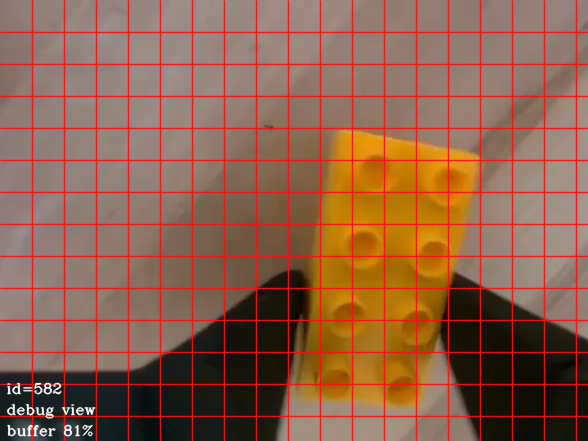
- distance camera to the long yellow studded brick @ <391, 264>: 84 millimetres.
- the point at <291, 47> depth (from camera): 93 millimetres.
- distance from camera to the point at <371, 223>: 82 millimetres.
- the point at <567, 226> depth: 107 millimetres.
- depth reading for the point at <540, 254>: 109 millimetres.
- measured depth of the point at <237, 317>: 78 millimetres.
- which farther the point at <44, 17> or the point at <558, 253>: The point at <558, 253>.
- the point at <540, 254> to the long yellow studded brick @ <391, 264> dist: 56 millimetres.
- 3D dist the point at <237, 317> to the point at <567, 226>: 96 millimetres.
